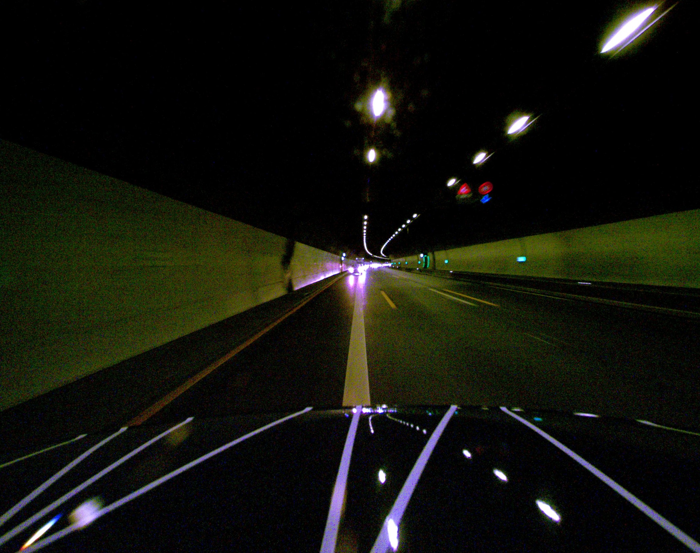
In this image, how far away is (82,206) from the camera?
423 centimetres

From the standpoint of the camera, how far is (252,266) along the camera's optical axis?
430 inches

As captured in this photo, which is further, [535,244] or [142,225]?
[535,244]

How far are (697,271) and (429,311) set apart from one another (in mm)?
10642

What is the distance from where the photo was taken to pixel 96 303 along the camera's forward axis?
459 centimetres

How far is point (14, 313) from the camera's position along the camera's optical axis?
3545mm

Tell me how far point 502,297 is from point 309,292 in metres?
9.62

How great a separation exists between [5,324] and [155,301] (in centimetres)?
239

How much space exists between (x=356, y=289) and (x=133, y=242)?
1302 centimetres

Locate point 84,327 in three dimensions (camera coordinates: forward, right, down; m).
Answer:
(4.35, -3.93, 0.75)

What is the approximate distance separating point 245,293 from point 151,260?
443 cm

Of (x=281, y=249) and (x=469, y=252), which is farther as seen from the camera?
(x=469, y=252)

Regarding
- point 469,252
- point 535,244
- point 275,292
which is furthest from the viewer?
point 469,252

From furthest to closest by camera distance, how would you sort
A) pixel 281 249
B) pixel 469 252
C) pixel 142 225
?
pixel 469 252 → pixel 281 249 → pixel 142 225

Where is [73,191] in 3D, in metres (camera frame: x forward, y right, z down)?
(4.03, -3.87, -1.19)

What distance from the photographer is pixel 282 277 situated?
1499 centimetres

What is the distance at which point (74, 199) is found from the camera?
4.06 m

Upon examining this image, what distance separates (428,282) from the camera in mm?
20920

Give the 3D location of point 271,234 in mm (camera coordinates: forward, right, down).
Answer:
(12528, -3464, -1881)

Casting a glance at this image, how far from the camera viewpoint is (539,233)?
18935mm

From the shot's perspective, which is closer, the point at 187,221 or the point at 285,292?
the point at 187,221

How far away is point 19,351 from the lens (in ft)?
11.7

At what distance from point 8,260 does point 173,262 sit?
2.95m
